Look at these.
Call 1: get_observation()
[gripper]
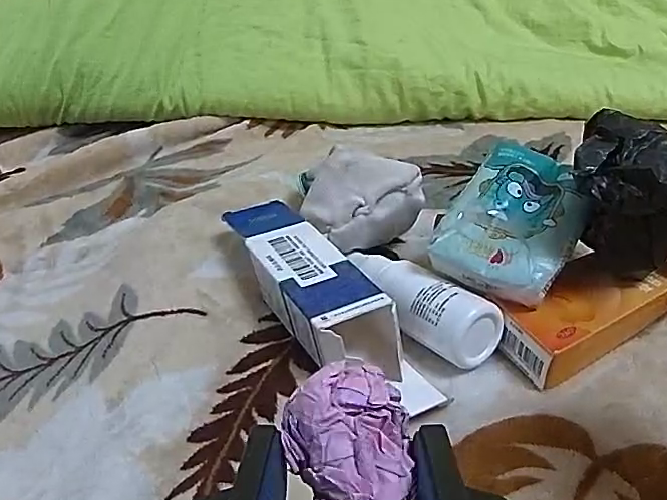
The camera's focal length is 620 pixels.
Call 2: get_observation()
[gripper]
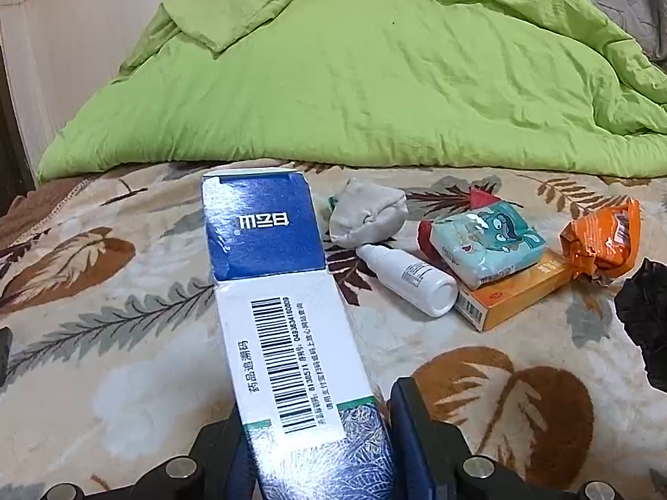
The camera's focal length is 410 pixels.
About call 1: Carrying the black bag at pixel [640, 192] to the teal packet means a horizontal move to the left in the frame.
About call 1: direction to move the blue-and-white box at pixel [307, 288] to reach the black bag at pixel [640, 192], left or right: right
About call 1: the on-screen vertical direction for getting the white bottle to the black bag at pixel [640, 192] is up
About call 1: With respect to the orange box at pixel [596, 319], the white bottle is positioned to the left in the frame.
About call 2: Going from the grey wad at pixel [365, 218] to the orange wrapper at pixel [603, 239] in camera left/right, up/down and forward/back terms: 17.3 centimeters right, 1.7 centimeters down and 5.8 centimeters back.
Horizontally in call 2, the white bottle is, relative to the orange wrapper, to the left.
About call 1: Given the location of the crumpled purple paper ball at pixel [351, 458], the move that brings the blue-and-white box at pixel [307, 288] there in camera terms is 1.8 centimeters right, 2.8 centimeters down and 14.6 centimeters back.
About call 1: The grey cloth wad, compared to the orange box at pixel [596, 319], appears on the left side in the image.
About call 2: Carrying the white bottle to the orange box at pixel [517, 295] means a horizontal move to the right in the frame.
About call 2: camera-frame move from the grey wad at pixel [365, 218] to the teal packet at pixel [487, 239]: 7.8 centimeters right, 2.0 centimeters down and 4.9 centimeters back
